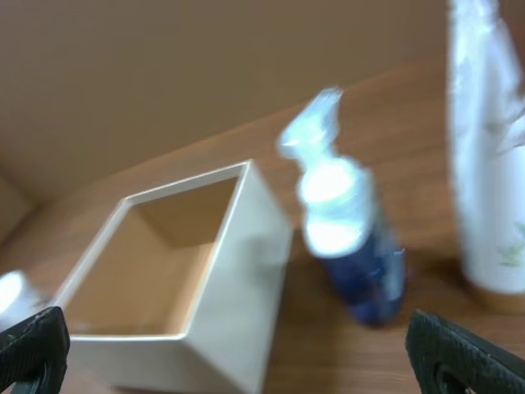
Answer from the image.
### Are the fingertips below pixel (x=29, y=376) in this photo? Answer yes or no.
no

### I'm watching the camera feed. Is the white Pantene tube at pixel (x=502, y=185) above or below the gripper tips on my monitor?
above

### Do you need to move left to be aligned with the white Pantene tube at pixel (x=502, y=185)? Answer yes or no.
no

